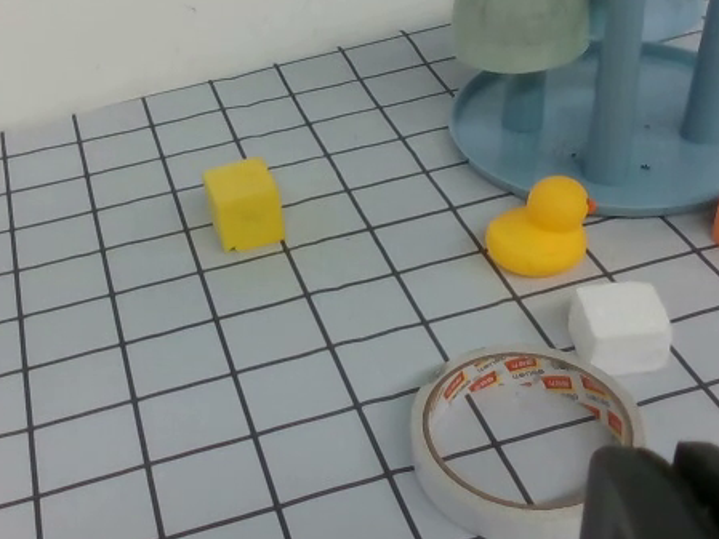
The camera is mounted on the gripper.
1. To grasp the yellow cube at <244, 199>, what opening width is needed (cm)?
3.8
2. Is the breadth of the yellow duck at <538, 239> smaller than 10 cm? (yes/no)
yes
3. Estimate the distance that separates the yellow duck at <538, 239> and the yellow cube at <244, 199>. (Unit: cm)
15.3
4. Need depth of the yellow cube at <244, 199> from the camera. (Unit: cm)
51.8
